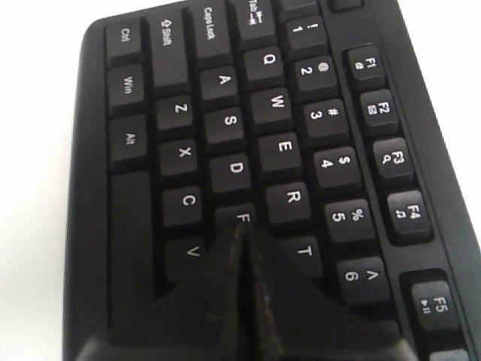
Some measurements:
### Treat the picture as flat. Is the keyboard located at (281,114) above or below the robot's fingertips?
Above.

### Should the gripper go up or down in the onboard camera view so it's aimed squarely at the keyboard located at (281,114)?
Up.

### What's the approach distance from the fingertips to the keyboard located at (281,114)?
Approx. 3.7 cm.

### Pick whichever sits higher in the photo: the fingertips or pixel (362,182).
Pixel (362,182).

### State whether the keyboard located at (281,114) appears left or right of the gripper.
Right.

